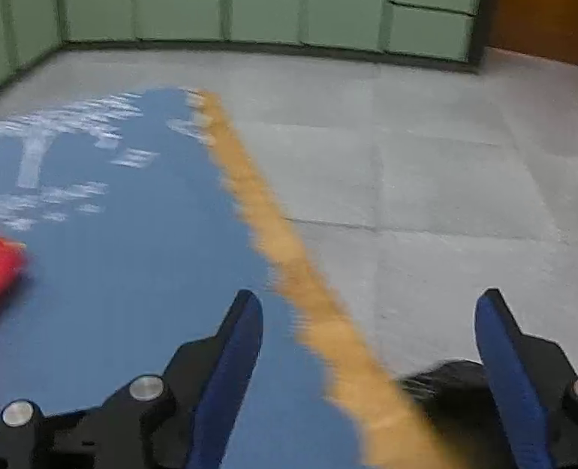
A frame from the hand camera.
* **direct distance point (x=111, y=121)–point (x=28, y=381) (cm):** 27.0
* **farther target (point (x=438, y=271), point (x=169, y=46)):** point (x=169, y=46)
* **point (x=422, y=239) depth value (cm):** 105.1
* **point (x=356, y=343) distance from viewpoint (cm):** 24.2
